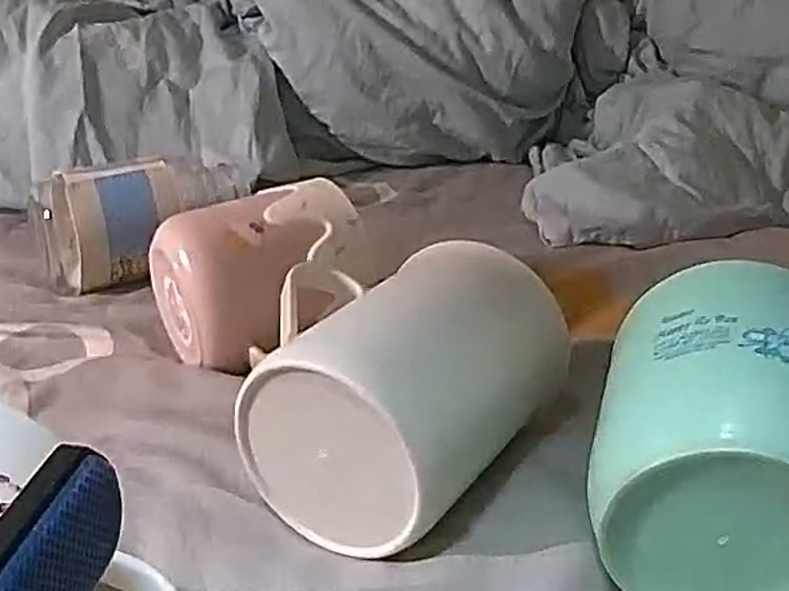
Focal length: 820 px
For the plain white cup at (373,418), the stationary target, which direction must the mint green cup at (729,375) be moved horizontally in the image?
left

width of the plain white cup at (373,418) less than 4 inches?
yes

